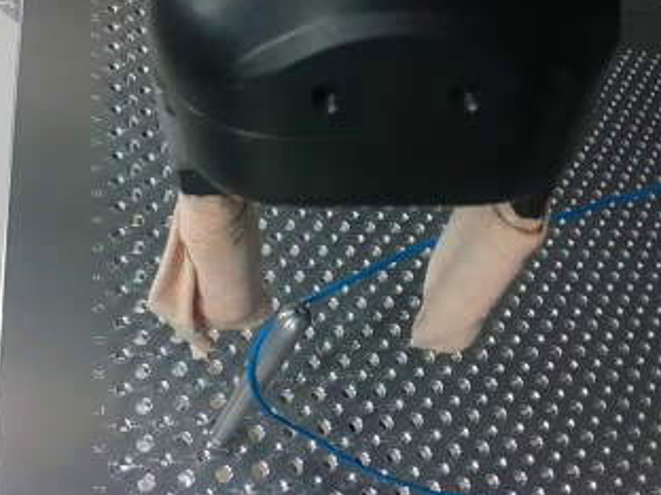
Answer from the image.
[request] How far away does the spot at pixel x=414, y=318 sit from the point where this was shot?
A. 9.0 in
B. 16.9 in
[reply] B
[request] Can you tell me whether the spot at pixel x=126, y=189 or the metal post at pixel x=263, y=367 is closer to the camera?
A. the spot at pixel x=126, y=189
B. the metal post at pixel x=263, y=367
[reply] B
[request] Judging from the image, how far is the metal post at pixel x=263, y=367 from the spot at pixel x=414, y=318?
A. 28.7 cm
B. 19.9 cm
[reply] B
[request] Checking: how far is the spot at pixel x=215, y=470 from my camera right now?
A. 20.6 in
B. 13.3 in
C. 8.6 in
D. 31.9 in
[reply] B
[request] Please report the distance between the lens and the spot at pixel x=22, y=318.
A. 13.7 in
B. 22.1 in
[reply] A
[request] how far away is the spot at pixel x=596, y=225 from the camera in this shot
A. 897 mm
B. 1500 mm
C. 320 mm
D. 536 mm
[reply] D
